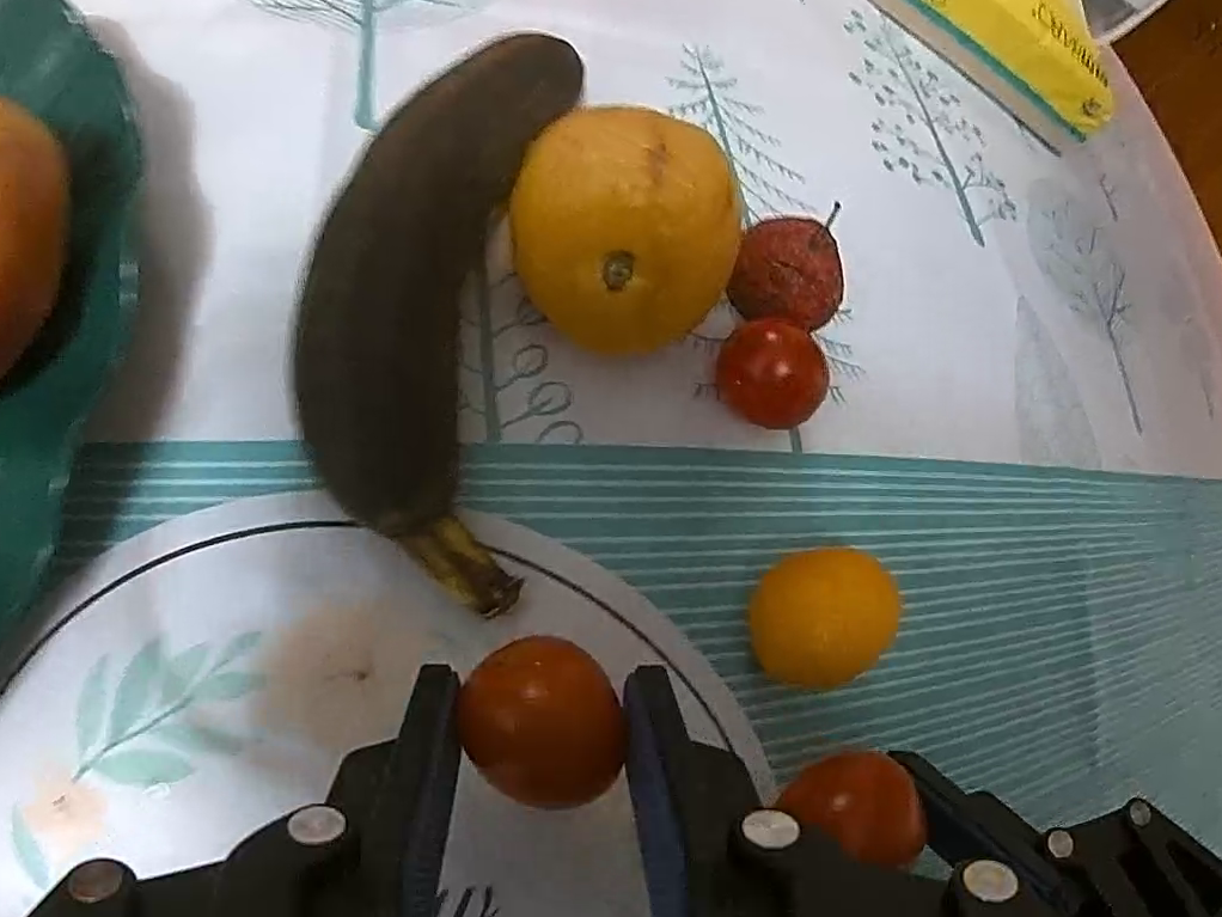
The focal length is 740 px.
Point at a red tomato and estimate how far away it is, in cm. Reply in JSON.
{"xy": [541, 717], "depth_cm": 10.9}
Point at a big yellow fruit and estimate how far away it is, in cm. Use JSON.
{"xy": [623, 228], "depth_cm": 13.5}
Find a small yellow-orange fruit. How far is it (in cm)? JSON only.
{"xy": [820, 616], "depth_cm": 14.5}
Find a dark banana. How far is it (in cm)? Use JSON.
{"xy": [401, 318], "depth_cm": 13.4}
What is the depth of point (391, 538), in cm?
13.9
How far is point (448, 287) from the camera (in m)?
0.141
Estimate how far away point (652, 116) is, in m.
0.134
